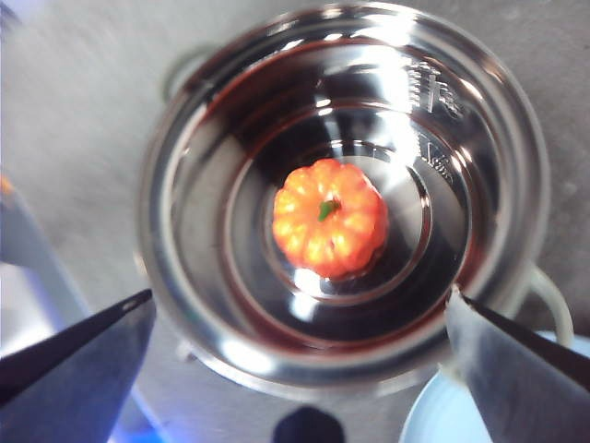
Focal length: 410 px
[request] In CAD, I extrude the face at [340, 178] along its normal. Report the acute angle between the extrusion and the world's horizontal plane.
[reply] 77 deg
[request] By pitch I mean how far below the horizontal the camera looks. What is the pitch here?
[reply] 68 deg
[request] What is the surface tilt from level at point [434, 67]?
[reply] 68 deg
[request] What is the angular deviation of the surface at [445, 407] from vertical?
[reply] 68 deg
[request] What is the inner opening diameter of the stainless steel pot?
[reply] 212 mm
